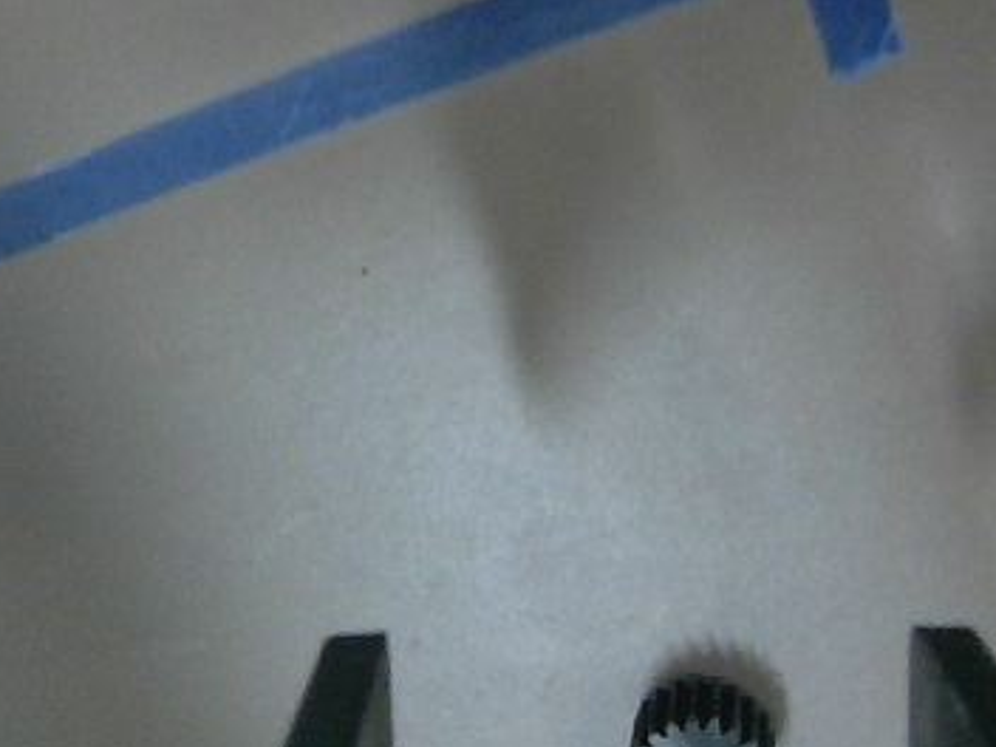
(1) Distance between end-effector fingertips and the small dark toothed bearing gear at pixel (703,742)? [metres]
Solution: 0.039
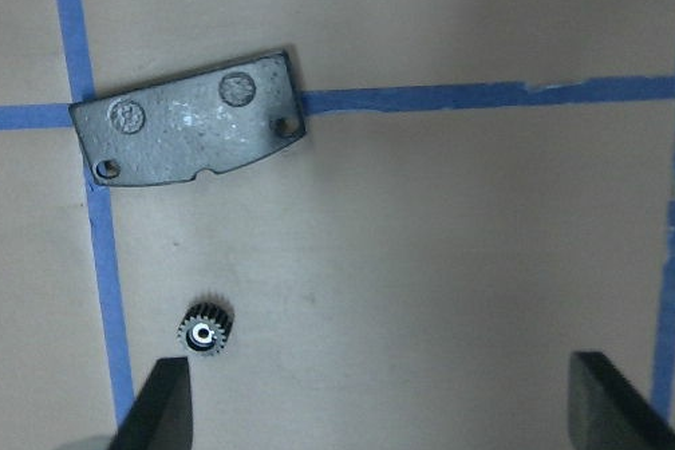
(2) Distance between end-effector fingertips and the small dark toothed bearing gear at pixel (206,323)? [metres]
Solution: 0.125
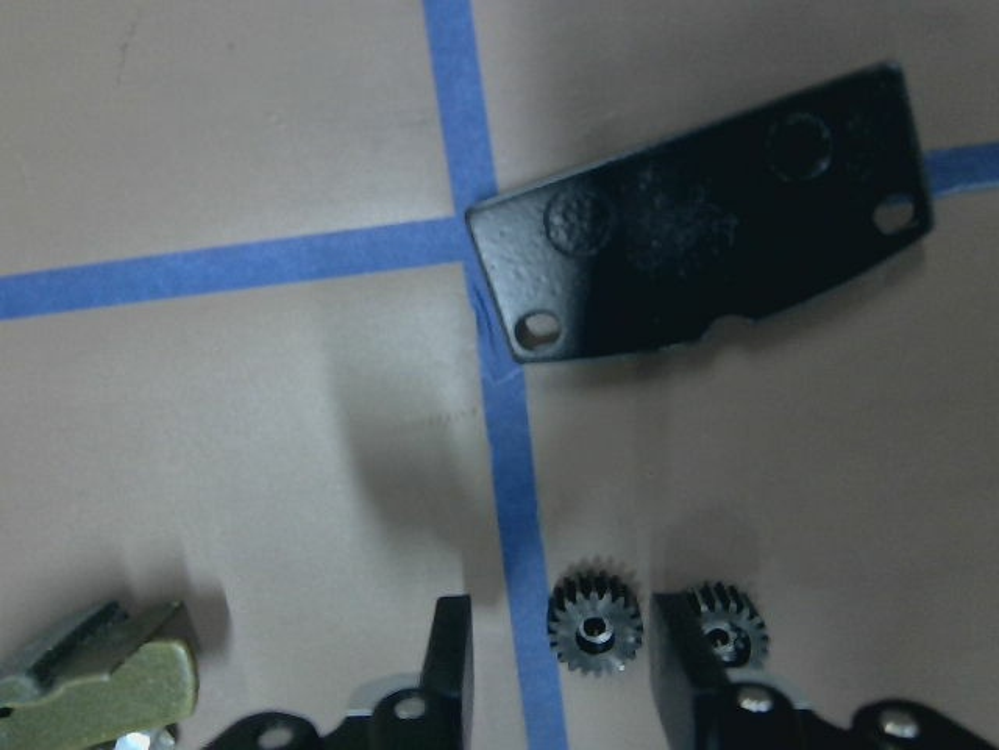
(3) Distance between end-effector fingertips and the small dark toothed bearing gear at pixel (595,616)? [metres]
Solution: 0.013
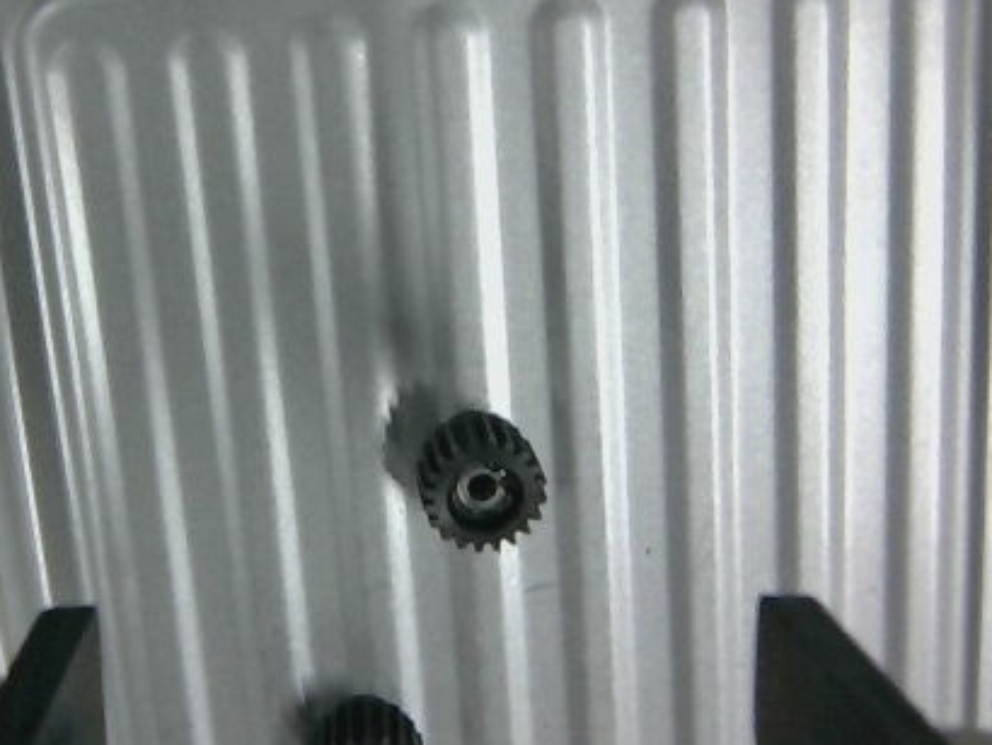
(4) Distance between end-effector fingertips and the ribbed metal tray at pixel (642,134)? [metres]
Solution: 0.090
